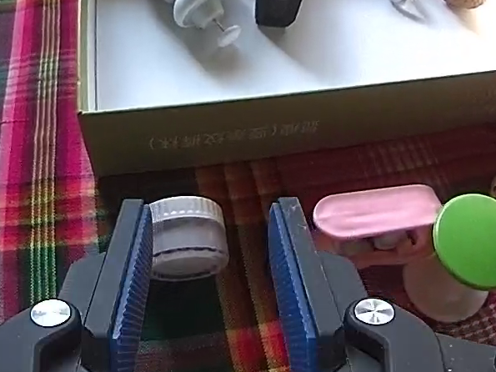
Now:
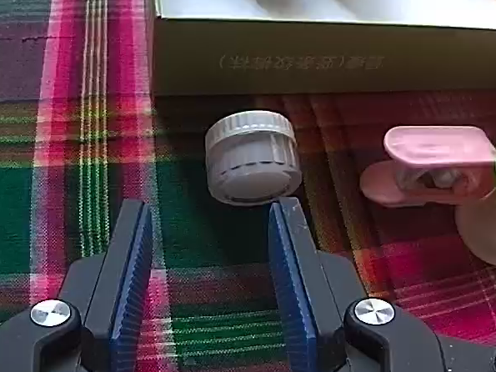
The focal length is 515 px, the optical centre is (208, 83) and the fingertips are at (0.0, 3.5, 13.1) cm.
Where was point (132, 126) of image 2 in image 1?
[77, 208]
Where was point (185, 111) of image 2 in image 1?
[127, 190]
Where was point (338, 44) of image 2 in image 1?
[268, 114]
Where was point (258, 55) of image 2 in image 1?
[187, 135]
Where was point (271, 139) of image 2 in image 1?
[192, 224]
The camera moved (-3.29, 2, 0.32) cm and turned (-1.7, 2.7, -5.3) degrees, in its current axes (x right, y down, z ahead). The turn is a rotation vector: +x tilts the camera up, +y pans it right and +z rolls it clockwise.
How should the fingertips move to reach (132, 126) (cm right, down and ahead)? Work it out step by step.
In image 1: (77, 208)
Lens distortion: small
Corrected for the turn = (77, 208) rotated by (1.7, -2.7, 5.3) degrees = (41, 180)
Parallax in x = 41 − 132 = -91 px
Pixels from centre = 41 − 208 = -167 px
Depth = (focal length × move right − pixels from centre × move ahead) ÷ parallax = (515 × (-3.29) − (-167) × 0.32) ÷ (-91) = (-1694.35 − (-53.44)) ÷ (-91) = -1640.91 ÷ (-91) = 18.0 cm
Right of the camera = (x − centre x) × depth ÷ focal length = (132 − 208) × 18.0 ÷ 515 = -2.7 cm
Down from the camera = (y − centre y) × depth ÷ focal length = (126 − 83) × 18.0 ÷ 515 = 1.5 cm
From the fingertips = (right, down, depth) − fingertips = (-2.7, 1.5, 18.0) − (0.0, 3.5, 13.1) = (-2.7, -2.0, 4.9) cm
Would closing now pinch that exact spot? no
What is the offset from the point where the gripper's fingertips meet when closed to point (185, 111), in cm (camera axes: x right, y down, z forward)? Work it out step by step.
In image 1: (127, 190)
Lens distortion: small
Corrected for the turn = (127, 190) rotated by (1.7, -2.7, 5.3) degrees = (94, 166)
Parallax in x = 94 − 185 = -91 px
Pixels from centre = 94 − 208 = -114 px
Depth = (focal length × move right − pixels from centre × move ahead) ÷ parallax = (515 × (-3.29) − (-114) × 0.32) ÷ (-91) = (-1694.35 − (-36.48)) ÷ (-91) = -1657.87 ÷ (-91) = 18.2 cm
Right of the camera = (x − centre x) × depth ÷ focal length = (185 − 208) × 18.2 ÷ 515 = -0.8 cm
Down from the camera = (y − centre y) × depth ÷ focal length = (111 − 83) × 18.2 ÷ 515 = 1.0 cm
From the fingertips = (right, down, depth) − fingertips = (-0.8, 1.0, 18.2) − (0.0, 3.5, 13.1) = (-0.8, -2.5, 5.1) cm
Would closing now pinch that exact spot? no
